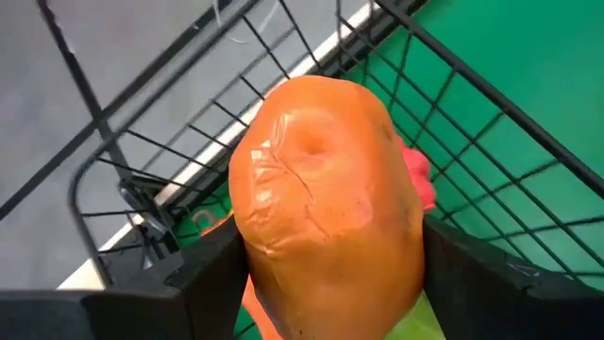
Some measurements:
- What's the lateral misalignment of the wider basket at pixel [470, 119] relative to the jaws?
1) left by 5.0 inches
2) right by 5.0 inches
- 2) right by 5.0 inches
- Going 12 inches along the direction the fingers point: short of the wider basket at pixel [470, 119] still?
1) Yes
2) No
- 2) No
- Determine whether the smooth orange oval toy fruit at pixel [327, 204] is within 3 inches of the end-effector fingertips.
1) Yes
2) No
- 1) Yes
